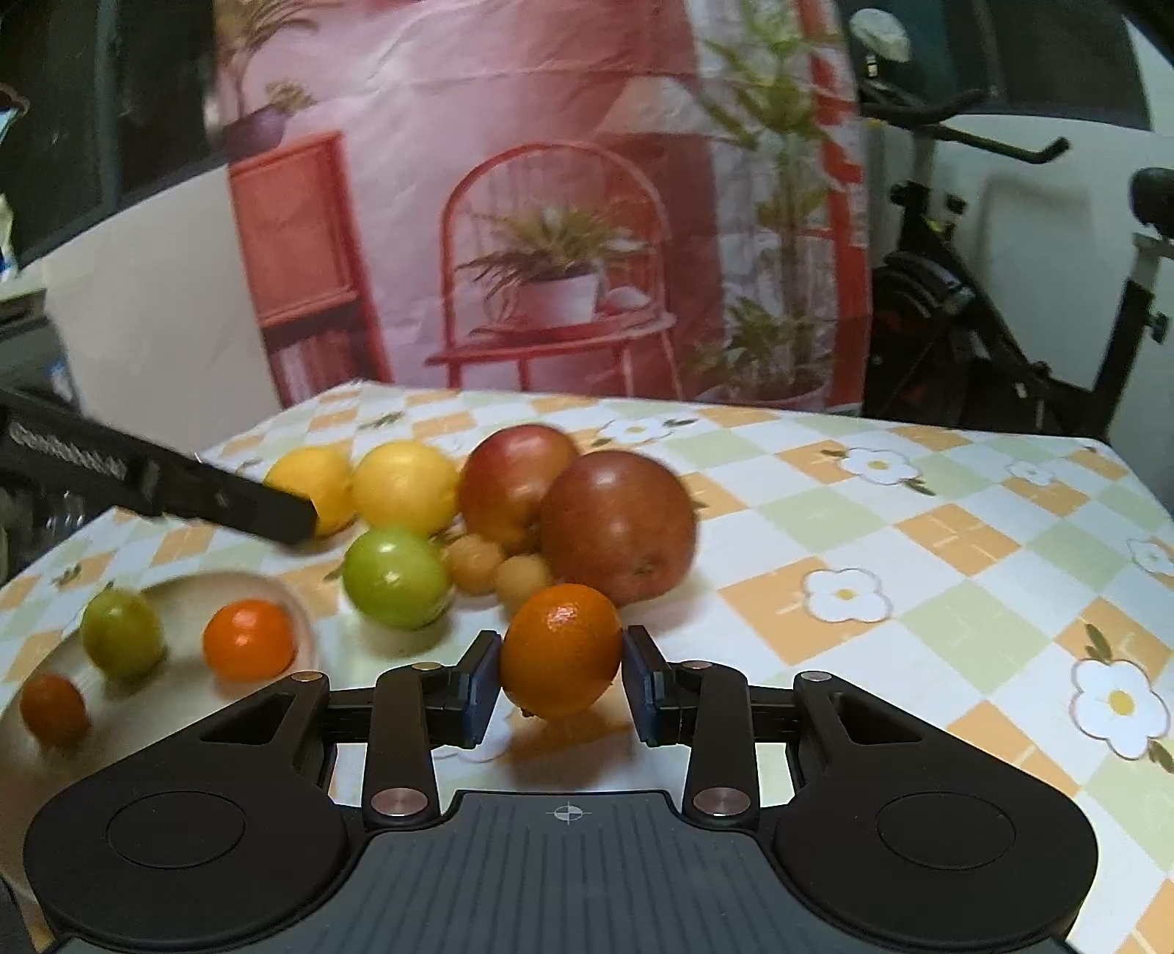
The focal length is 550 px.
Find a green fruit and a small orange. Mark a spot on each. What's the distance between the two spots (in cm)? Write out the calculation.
Green fruit: at (397, 581), depth ≈ 21.7 cm
Small orange: at (564, 643), depth ≈ 13.3 cm
Gap in the image plane ≈ 6.8 cm
Depth gap = 21.7 − 13.3 = 8.4 cm
Distance = √(gap in the image plane² + depth gap²) = √(6.8² + 8.4²) = 10.8 cm
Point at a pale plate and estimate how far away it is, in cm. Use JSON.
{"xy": [181, 690], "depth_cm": 19.8}
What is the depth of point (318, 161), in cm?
68.4
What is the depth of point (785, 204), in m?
0.901
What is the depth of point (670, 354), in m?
1.001
